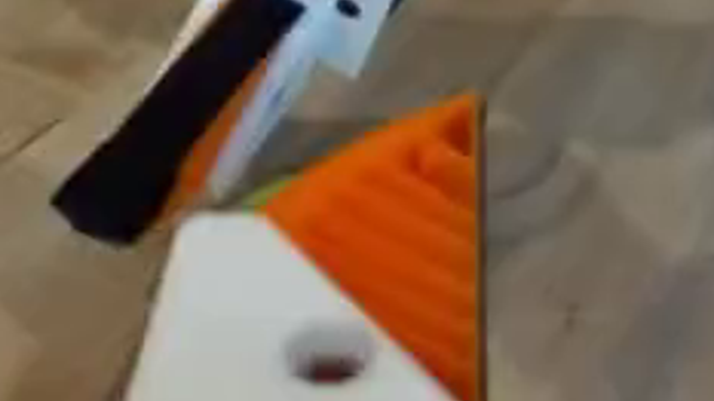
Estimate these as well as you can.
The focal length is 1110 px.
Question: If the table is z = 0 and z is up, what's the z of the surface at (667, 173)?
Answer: 0.0 cm

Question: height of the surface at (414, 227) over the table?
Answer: 20.1 cm

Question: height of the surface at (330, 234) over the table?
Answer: 20.1 cm

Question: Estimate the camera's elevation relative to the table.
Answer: 28.3 cm

